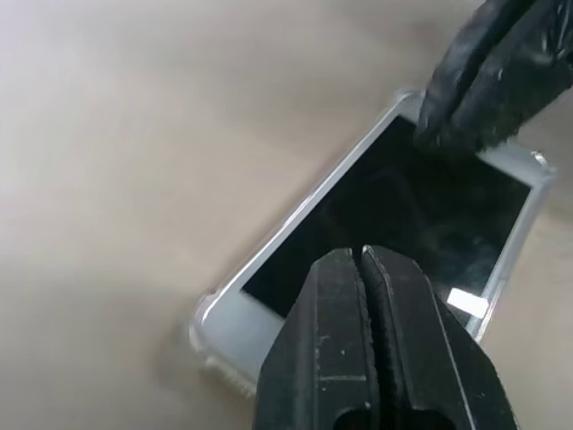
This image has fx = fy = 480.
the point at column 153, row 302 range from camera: 113 mm.
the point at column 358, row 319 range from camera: 67 mm.
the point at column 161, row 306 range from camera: 113 mm.
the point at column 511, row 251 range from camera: 135 mm.
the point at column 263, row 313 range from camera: 113 mm.
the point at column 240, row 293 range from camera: 116 mm.
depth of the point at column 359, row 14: 204 mm.
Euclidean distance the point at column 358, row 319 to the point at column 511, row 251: 88 mm.
